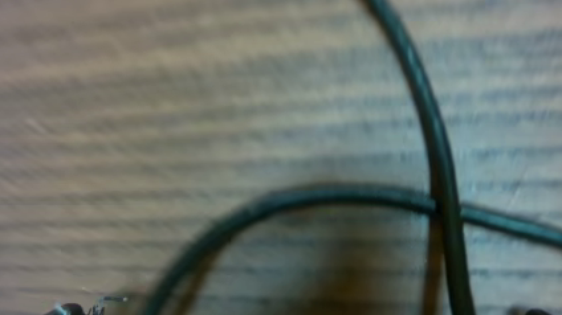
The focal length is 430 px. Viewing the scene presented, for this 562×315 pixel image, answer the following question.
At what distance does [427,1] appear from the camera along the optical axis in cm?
11.7

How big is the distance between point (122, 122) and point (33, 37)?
0.042 metres

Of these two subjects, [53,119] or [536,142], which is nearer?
[536,142]

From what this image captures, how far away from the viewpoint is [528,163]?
10.3cm

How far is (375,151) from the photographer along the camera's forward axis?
11.1cm

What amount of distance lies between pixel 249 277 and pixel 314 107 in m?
0.048

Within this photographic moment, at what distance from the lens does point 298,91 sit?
0.119 metres

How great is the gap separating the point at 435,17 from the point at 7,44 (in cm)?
12.9

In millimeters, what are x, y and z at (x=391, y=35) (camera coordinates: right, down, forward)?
(30, -34, 117)

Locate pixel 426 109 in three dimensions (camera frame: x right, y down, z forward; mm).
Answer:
(38, -13, 111)

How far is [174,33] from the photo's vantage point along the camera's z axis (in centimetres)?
13.0

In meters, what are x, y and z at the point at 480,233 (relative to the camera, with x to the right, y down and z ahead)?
(0.049, 0.019, 0.102)

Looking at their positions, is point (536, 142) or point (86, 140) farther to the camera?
point (86, 140)

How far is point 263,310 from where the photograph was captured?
0.108m

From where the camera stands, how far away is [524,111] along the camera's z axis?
0.349 feet

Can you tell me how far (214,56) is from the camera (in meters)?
0.126

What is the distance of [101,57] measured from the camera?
0.133 m

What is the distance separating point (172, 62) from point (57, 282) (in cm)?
6.9

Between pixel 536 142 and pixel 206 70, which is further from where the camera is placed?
pixel 206 70

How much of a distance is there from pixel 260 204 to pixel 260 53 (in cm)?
4.3

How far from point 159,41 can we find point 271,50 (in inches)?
1.33
